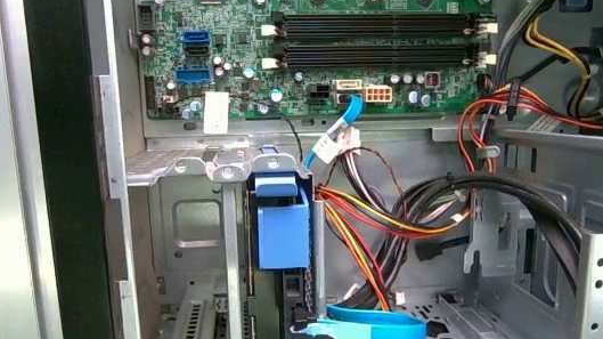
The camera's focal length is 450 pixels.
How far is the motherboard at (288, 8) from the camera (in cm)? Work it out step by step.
True span ≈ 24.3 cm
Endpoints: (138, 11), (491, 5)
Span in the image = √((491 − 138)² + (11 − 5)²) = 353 px
Depth = focal length × true span ÷ span in the image = 450 × 24.3 ÷ 353 = 31.0 cm
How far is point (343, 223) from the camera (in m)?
0.281
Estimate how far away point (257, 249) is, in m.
0.186
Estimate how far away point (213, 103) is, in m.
0.256
